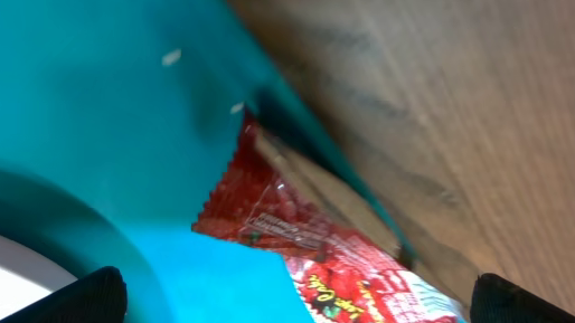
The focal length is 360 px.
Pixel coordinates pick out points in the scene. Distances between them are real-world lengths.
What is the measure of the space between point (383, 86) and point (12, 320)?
0.122 m

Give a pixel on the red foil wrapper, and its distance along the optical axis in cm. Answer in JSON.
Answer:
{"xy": [275, 220], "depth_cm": 12.3}

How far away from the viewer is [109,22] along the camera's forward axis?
0.110 metres

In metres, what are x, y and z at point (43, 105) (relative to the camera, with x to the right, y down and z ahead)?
(-0.078, -0.018, 0.118)

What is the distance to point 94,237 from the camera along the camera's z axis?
14.2 cm

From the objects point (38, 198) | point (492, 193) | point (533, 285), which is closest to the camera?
point (38, 198)

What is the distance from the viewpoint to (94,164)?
0.424 feet

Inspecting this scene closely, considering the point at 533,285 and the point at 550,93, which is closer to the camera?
the point at 550,93

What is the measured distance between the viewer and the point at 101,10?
4.26 inches

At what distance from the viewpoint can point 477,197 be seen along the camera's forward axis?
16.1cm

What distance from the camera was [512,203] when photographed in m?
0.166

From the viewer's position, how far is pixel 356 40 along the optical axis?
0.410ft

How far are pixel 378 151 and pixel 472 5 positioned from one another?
62 millimetres

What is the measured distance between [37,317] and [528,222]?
0.194m

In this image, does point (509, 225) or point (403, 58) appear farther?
point (509, 225)

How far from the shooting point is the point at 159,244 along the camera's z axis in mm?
147

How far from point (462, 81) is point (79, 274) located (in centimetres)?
16.9

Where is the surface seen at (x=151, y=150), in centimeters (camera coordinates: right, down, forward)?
(-4.8, -0.4, 12.9)
